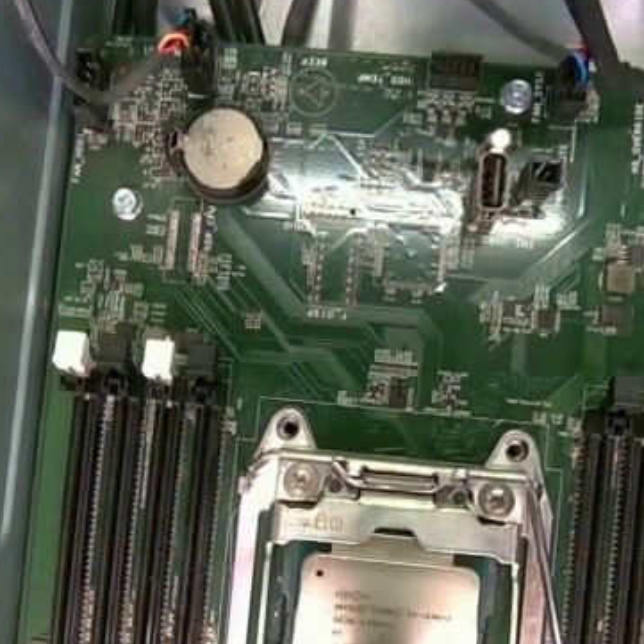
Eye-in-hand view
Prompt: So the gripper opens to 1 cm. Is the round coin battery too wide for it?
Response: yep

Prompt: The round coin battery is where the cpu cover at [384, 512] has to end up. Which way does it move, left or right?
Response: left

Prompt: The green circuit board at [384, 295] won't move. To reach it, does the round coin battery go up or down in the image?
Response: down

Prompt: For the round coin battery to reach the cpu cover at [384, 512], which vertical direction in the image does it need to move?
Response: down

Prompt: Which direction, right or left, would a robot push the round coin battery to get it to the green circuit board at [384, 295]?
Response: right

